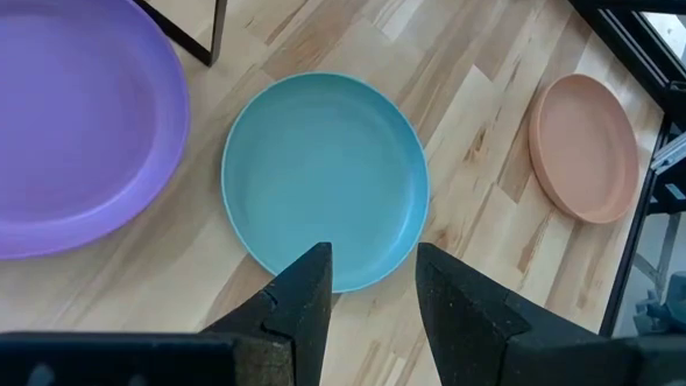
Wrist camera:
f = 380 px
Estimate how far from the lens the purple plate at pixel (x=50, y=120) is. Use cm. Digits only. 25.8
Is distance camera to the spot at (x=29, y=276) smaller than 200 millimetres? no
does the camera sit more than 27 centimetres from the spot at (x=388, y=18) yes
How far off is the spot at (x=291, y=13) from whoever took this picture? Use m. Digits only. 0.344
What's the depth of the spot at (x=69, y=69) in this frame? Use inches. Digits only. 10.4
